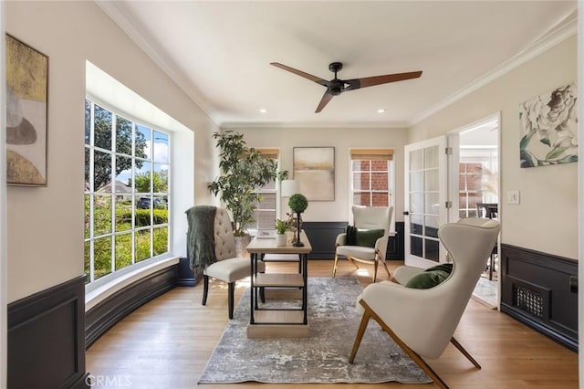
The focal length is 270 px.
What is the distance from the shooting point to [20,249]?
1.24 meters

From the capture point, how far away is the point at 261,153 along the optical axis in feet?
15.7

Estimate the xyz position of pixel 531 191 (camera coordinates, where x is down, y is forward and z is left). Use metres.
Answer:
(-0.03, 2.39, -2.15)

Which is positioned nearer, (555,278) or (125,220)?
(555,278)

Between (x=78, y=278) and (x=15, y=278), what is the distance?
0.39 metres

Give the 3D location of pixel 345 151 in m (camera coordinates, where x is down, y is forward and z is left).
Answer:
(-0.79, 4.82, -0.97)

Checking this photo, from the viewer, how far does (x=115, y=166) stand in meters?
2.59

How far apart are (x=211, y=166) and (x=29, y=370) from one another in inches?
130

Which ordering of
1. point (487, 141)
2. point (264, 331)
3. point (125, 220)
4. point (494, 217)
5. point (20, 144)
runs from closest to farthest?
1. point (20, 144)
2. point (264, 331)
3. point (125, 220)
4. point (494, 217)
5. point (487, 141)

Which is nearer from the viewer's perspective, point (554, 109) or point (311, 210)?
point (554, 109)

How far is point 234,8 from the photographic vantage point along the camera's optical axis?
5.96 feet

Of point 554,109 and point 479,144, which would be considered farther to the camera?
point 479,144

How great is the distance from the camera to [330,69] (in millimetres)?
2631

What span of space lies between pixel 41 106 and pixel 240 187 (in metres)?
2.83

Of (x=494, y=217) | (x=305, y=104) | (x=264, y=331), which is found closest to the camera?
(x=264, y=331)

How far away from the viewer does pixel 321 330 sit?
2.30 meters

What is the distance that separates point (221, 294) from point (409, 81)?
326 cm

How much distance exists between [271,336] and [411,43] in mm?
2700

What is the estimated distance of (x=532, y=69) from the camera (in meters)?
2.37

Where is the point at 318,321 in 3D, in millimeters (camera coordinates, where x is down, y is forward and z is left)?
(1173, 2453, -240)

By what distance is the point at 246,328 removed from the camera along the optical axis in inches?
89.0

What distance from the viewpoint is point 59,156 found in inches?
57.6

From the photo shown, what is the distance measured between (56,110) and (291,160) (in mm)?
3621
